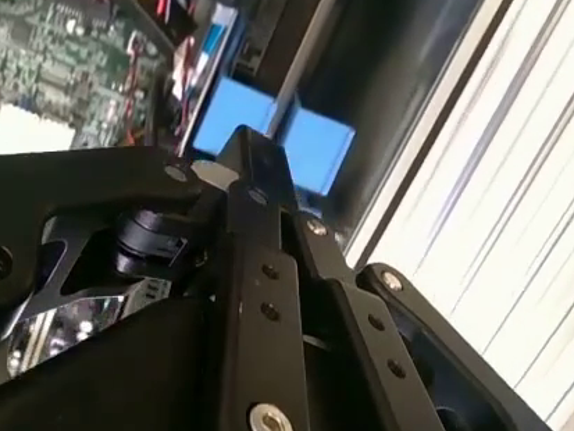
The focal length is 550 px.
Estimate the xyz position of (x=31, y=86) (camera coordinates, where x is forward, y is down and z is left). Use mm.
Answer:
(307, -76, 151)

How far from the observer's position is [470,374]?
101 millimetres

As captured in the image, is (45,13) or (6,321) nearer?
(6,321)

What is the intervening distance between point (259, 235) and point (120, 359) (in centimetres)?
4.0

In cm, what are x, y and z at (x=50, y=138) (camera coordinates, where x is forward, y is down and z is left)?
(31.6, -4.6, 14.2)

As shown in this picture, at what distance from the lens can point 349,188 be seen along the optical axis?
21.6 centimetres

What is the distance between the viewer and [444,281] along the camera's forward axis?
411mm

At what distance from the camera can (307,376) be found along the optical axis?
8.6cm

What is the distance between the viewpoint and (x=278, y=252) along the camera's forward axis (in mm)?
102

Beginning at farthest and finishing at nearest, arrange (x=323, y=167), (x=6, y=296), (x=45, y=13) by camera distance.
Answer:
(x=45, y=13) > (x=323, y=167) > (x=6, y=296)

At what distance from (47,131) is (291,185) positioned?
0.231 metres

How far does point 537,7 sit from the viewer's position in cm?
33.8

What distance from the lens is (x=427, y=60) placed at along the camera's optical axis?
0.205 m

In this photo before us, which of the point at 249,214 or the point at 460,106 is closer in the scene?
the point at 249,214

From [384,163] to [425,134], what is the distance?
22 millimetres

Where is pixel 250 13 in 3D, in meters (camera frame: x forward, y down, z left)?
(0.177, -0.067, 0.012)

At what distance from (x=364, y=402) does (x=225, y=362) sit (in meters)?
0.022

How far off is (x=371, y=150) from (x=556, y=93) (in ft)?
0.683

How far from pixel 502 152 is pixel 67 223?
1.113ft

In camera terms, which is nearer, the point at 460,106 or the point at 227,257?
the point at 227,257

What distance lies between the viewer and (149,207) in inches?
4.04

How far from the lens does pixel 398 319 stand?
0.110 meters

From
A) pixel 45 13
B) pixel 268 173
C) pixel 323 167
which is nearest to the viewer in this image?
pixel 268 173
